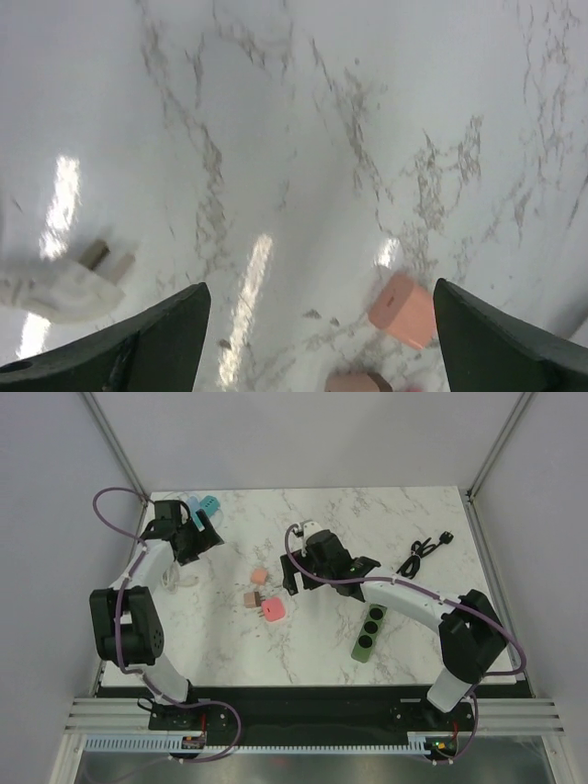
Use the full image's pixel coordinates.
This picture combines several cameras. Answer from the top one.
> Am I to the right of the white plug near x=57, y=287, meaning I should slide left? Return a boolean.
true
> find the forward offset of the white plug near x=57, y=287 from the fingertips along the approach axis
Round it.
~2cm
